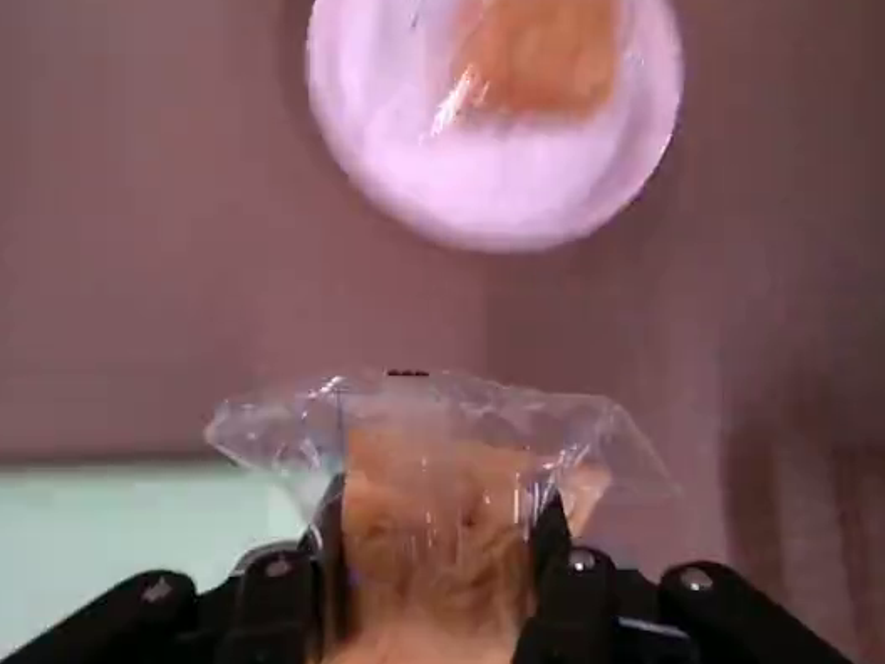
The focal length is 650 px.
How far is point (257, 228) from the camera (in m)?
0.303
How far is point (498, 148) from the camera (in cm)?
33.0
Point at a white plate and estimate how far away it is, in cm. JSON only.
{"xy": [525, 191], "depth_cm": 32.9}
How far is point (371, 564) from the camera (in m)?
0.126
